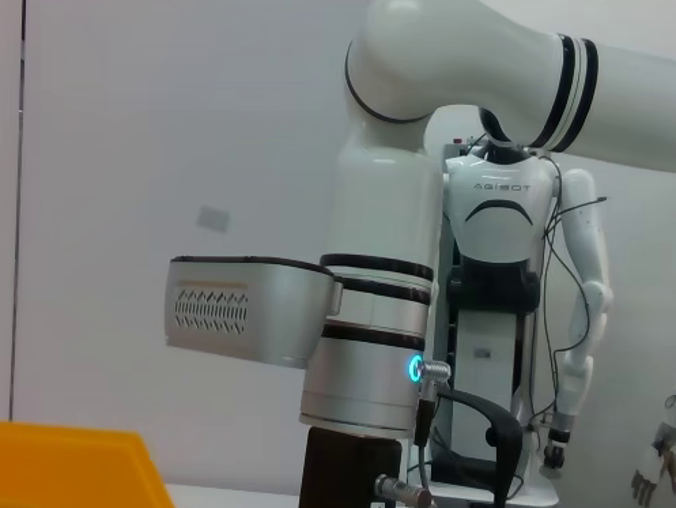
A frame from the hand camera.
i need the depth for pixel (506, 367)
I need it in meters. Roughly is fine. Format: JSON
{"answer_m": 2.47}

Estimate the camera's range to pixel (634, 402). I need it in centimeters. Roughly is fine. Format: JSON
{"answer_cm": 280}

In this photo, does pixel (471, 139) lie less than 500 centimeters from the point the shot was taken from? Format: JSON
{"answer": true}

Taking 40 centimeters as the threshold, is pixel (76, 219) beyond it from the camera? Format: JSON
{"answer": true}

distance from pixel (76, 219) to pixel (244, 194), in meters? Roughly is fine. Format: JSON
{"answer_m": 0.17}

